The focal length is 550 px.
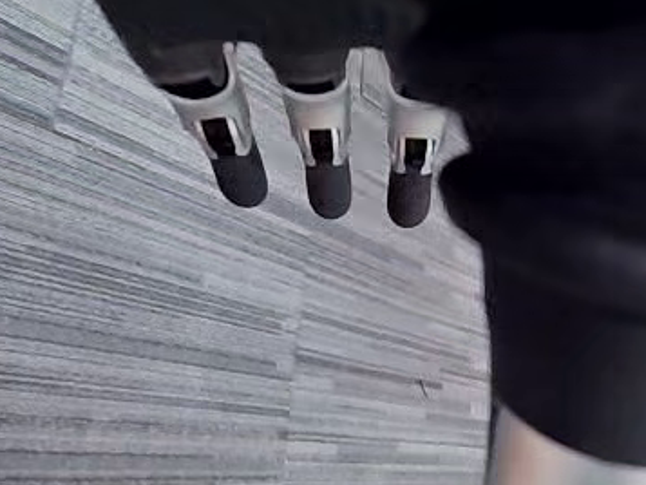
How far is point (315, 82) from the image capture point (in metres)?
0.132

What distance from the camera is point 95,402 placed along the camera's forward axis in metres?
0.632

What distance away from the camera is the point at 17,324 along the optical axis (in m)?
0.601

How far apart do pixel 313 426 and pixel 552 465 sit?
0.811 meters

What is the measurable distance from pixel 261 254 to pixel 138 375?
243 mm

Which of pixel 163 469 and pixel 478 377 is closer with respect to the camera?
pixel 163 469

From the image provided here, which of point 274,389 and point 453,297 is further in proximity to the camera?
point 453,297

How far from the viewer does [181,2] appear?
3.18 inches

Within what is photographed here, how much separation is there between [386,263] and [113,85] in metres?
0.508

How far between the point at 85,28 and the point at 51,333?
1.172ft

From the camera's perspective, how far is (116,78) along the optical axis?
726mm

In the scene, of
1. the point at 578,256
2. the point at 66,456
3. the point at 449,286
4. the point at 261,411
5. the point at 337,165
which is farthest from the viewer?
the point at 449,286

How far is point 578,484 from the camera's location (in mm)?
58

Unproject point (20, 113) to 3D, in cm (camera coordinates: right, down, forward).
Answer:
(-31.5, -13.2, 64.6)

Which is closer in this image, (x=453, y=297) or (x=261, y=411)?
(x=261, y=411)

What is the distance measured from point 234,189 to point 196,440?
0.605 m

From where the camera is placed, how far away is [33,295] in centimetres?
61.5

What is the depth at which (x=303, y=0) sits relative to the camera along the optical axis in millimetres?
73

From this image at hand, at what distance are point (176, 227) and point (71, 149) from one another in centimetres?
14.1

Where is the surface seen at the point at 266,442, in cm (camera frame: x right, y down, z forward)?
(-8.0, 28.6, 76.9)

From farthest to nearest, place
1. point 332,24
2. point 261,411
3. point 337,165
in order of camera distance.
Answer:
1. point 261,411
2. point 337,165
3. point 332,24

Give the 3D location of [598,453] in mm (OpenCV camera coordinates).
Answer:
(30, 23, 55)

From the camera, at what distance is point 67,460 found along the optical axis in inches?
23.66
